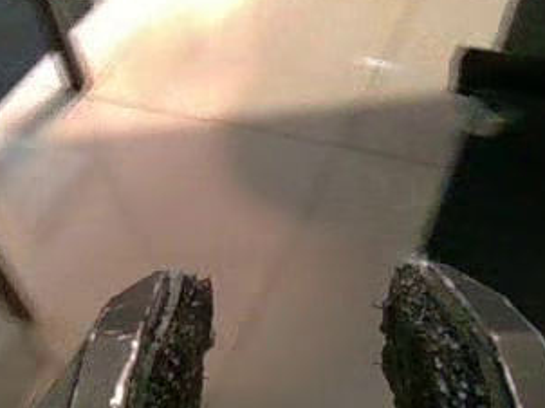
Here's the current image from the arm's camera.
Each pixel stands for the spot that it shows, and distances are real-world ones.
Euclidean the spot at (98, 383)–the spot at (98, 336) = 1.1 centimetres
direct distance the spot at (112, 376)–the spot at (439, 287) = 4.4 centimetres
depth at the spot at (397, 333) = 9.9 centimetres
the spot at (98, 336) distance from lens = 8.9 centimetres
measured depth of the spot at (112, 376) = 8.0 centimetres
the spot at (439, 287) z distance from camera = 9.8 centimetres
